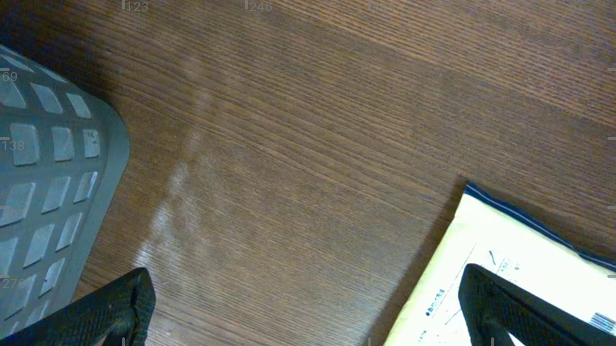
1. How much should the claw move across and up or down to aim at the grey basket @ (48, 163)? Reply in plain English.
The offset is 13.8 centimeters to the left and 0.4 centimeters up.
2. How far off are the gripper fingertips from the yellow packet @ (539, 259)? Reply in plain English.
Around 18.0 centimeters, I'd say.
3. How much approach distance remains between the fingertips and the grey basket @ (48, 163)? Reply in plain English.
Roughly 8.0 centimeters.
